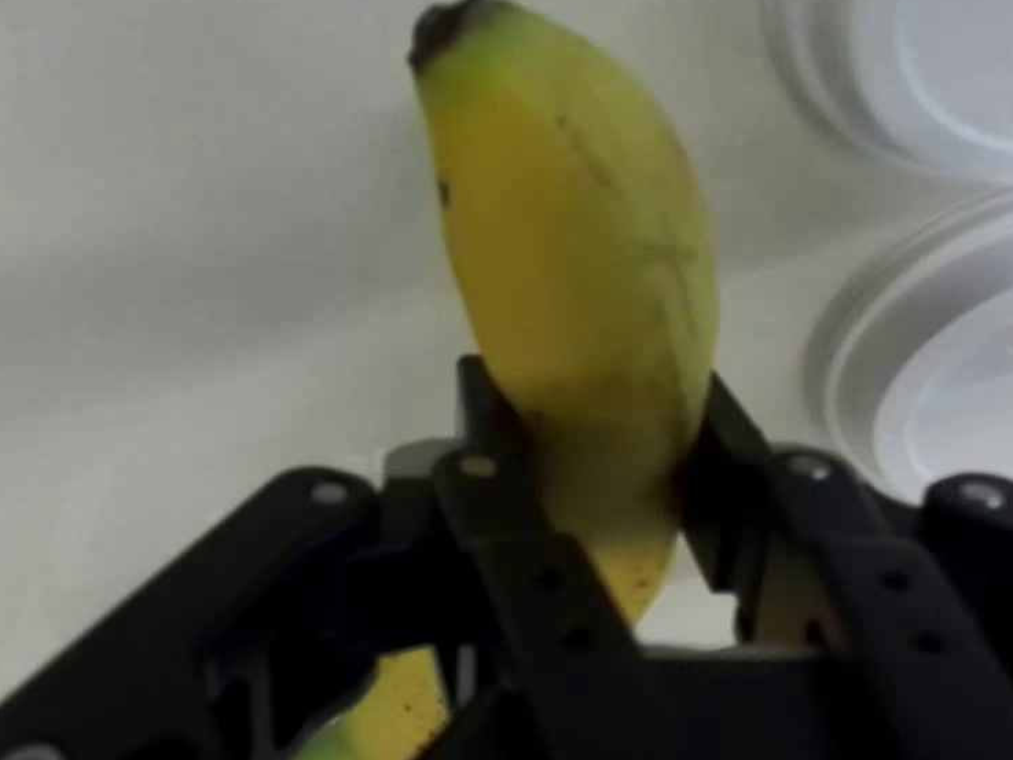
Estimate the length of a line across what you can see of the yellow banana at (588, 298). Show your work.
Physical size ≈ 3.3 cm
Edge pixels: (474, 334), (712, 261)
Size in the image = √((712 − 474)² + (334 − 261)²) = 249 px
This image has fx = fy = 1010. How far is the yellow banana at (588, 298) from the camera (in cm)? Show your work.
Distance = focal length × physical size ÷ size in the image = 1010 × 3.3 ÷ 249 = 13.4 cm
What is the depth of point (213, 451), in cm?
24.5
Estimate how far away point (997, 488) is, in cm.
12.0
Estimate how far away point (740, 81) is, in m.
0.177
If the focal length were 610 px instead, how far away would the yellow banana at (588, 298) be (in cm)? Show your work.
Distance = focal length × physical size ÷ size in the image = 610 × 3.3 ÷ 249 = 8.1 cm
